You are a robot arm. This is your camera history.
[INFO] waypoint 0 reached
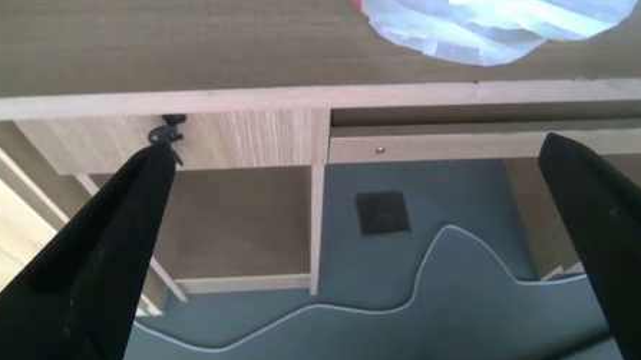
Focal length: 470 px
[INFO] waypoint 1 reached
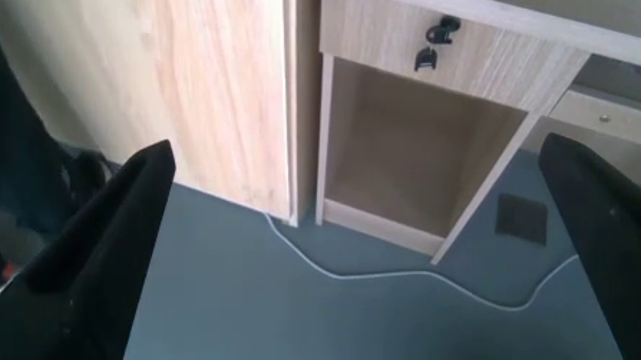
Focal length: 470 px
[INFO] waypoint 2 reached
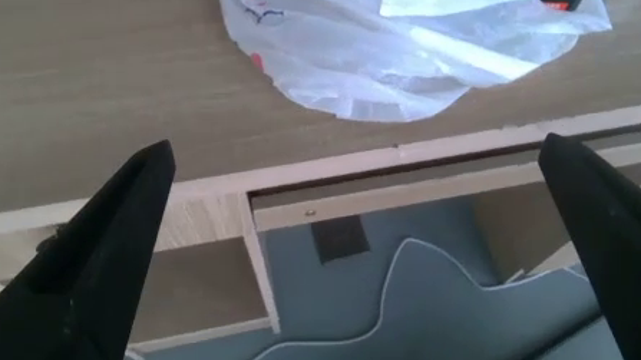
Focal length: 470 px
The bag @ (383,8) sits 12.1 inches from the camera.
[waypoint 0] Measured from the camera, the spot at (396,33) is 15.7 inches away.
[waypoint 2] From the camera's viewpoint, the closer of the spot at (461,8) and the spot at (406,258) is the spot at (461,8).
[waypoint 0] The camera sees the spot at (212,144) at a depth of 18.1 inches.
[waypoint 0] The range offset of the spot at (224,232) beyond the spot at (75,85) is 22.7 inches.
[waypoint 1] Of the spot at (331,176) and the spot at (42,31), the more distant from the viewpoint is the spot at (331,176).
